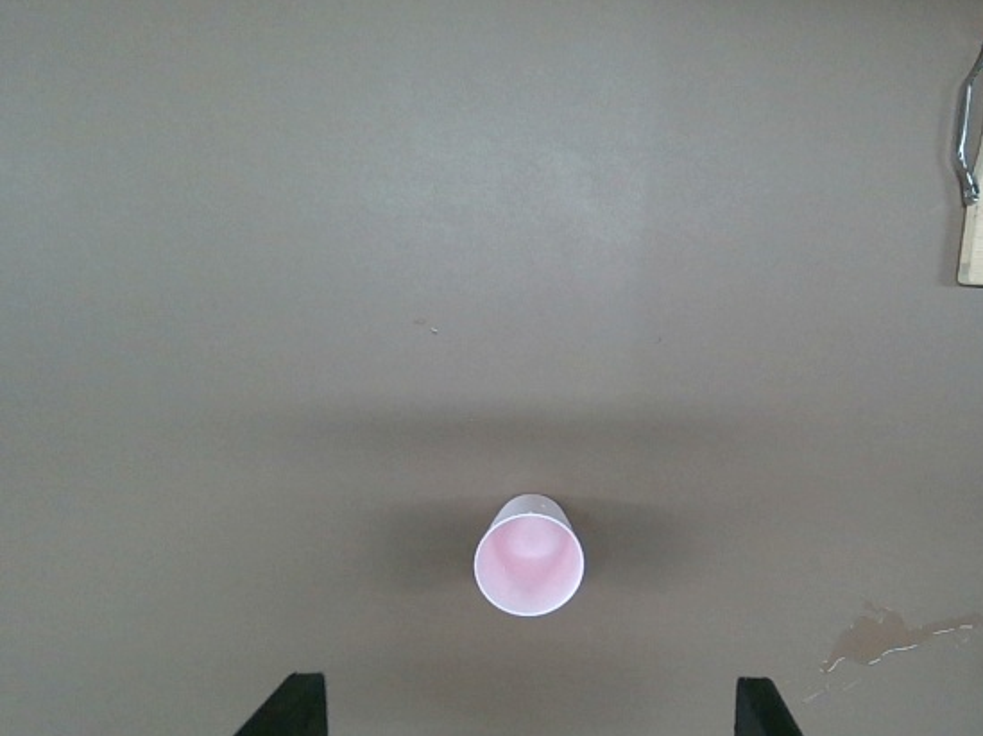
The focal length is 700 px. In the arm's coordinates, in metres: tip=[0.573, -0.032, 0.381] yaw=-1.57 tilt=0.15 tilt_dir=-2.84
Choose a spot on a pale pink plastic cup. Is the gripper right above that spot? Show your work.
Pale pink plastic cup: at (530, 557)
Where the gripper would land: (542, 397)
Offset right in the picture ≈ -0.014 m
Offset up in the picture ≈ -0.126 m
Picture right, in the arm's axes = (cos(yaw), sin(yaw)) = (cos(-1.57), sin(-1.57)) = (0.001, -1.000)
Picture up, in the arm's axes = (-sin(yaw), cos(yaw)) = (1.000, 0.001)
Move = offset right × picture right + offset up × picture up = -0.014 × (0.001, -1.000) + (-0.126) × (1.000, 0.001) = (-0.126, 0.014) m
New position = tip + move = (0.573, -0.032) + (-0.126, 0.014) = (0.447, -0.018) m
Distance to move = √((-0.126)² + 0.014²) = 0.127 m
Lined up (within 0.02 m)? 0.127 ≥ 0.02, so no
